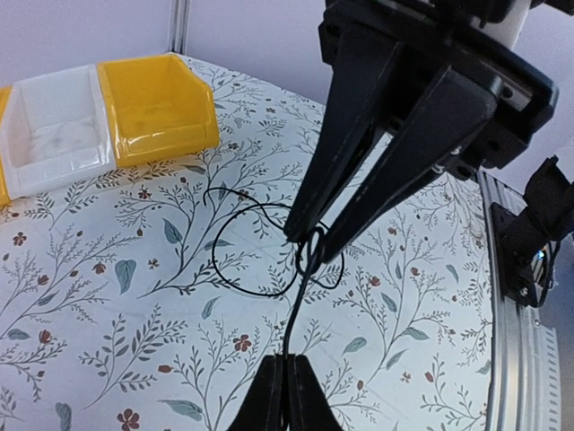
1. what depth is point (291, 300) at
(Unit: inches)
10.0 inches
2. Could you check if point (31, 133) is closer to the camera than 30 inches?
yes
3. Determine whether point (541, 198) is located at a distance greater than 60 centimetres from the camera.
no
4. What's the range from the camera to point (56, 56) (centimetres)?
37.5 centimetres
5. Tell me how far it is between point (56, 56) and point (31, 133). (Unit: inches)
6.9 inches
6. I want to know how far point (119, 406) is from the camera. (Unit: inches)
6.3 inches
